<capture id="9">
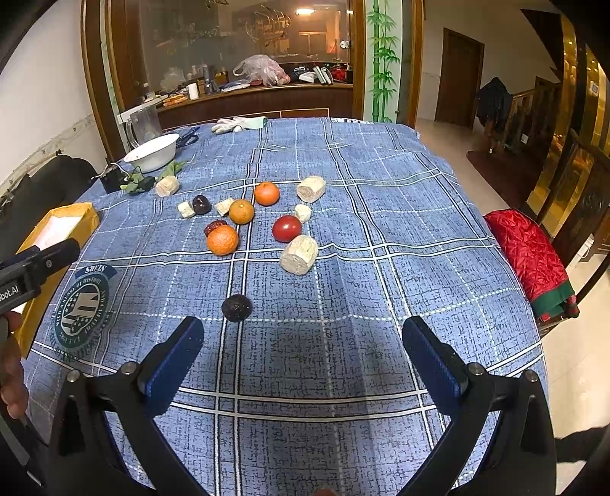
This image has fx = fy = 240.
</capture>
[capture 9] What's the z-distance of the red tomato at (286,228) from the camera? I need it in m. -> 0.250 metres.
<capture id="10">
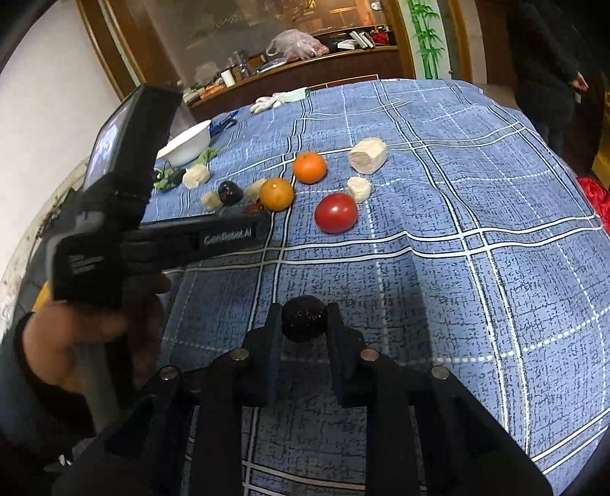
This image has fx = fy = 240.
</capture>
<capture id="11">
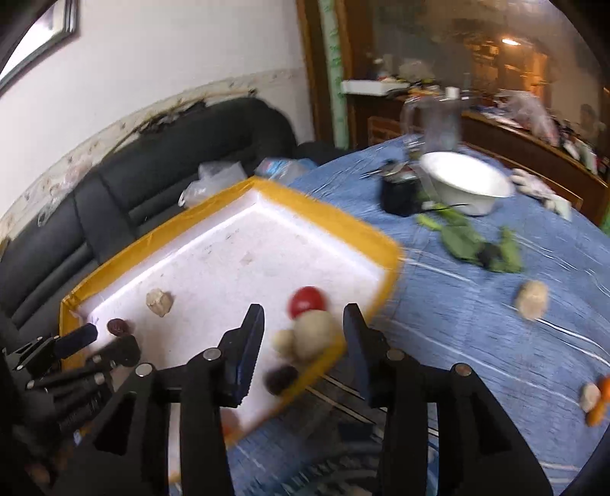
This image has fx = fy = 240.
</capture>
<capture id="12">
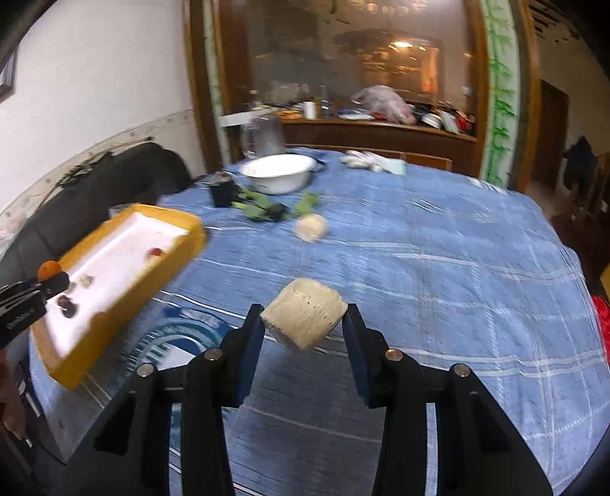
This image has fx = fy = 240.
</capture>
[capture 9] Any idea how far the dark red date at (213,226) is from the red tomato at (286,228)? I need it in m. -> 0.091 metres.
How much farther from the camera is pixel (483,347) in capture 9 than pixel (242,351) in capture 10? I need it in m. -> 0.073 metres.
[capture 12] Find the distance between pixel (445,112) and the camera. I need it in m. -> 0.638 metres.
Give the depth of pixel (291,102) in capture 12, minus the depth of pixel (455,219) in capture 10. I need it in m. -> 0.917 metres.
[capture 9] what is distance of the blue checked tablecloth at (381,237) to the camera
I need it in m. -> 0.256 metres.
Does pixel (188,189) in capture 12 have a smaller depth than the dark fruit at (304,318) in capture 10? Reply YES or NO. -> NO.
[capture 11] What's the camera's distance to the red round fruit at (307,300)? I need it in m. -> 0.178 metres.
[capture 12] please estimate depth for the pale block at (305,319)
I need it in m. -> 0.103 metres.
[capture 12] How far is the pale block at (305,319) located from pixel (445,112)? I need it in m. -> 0.932 metres.
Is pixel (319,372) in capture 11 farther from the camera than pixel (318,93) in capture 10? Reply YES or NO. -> NO.
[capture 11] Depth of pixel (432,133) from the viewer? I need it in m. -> 0.337 metres.
